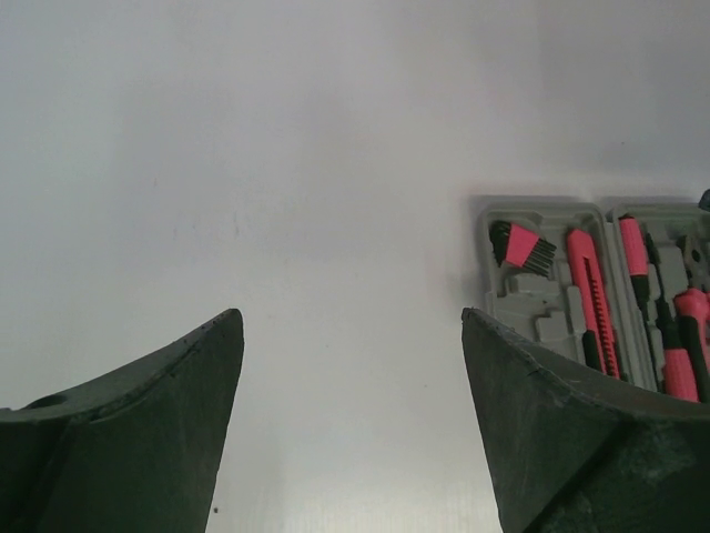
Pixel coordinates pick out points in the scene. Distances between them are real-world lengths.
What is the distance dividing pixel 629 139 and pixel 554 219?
0.15 m

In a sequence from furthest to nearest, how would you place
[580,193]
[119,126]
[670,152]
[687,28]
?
1. [687,28]
2. [670,152]
3. [580,193]
4. [119,126]

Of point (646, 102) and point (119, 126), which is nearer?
point (119, 126)

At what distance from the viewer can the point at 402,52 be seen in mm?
418

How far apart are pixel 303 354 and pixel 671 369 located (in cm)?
31.7

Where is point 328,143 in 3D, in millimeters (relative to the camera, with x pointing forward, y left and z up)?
(384, 26, 110)

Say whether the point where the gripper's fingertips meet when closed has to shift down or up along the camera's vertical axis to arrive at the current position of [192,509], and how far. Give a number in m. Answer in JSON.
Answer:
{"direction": "down", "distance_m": 0.040}

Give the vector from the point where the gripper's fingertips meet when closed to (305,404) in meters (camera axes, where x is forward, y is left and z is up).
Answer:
(0.185, 0.039, -0.088)

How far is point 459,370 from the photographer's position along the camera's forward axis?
360 mm

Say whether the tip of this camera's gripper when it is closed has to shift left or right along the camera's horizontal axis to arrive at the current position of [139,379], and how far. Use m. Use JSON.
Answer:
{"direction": "left", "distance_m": 0.042}

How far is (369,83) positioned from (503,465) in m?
0.37

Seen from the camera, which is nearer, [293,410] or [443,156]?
[293,410]

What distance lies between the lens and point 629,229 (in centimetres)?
39.0

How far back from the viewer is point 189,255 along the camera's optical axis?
343mm

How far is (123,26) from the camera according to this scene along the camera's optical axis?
0.38 metres

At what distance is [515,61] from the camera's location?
17.27 inches

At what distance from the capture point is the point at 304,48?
1.317ft

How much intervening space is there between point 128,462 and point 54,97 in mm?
390

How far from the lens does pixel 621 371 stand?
0.36 meters

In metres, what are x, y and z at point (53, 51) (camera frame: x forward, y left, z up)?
(0.361, 0.257, 0.182)

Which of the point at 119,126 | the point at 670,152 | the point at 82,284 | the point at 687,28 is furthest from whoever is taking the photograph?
the point at 687,28

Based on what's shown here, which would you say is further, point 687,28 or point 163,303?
point 687,28

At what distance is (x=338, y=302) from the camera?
355 mm

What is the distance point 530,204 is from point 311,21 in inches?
10.55

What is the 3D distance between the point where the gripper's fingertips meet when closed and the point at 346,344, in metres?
0.20

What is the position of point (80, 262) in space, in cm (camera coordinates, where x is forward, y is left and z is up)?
(32.8, 21.3, 0.4)

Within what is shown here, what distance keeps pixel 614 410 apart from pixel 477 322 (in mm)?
68
